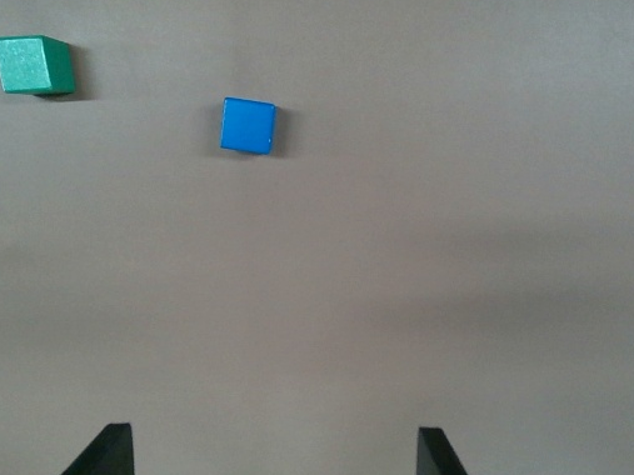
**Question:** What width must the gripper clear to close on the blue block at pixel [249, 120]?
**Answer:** about 0.050 m

